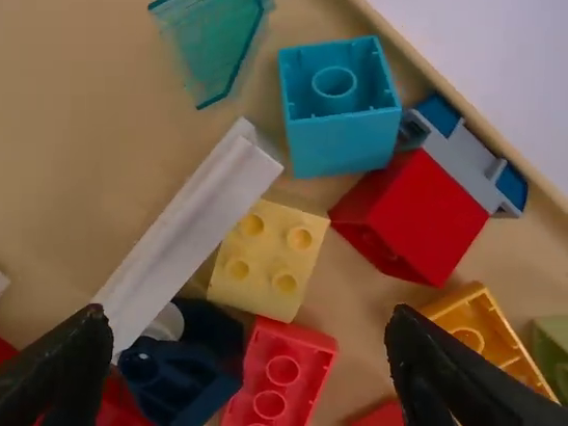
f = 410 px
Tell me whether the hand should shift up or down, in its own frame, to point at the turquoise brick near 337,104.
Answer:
Up.
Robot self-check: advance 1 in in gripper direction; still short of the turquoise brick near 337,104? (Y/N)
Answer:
Y.
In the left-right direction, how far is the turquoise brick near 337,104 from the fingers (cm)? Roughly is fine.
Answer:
Right: 3 cm.
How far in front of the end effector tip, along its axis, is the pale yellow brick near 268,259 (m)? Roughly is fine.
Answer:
Around 0.04 m.
